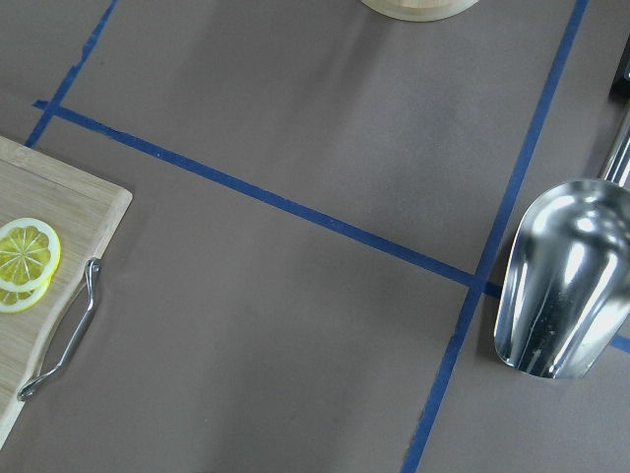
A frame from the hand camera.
What's the depth of pixel (236, 265) in this frame, in metres?
0.369 m.
What's the depth of pixel (597, 168) in this frame, in metres?
0.373 m.
What's the depth of pixel (332, 31) in this frame, in metres?
0.413 m.
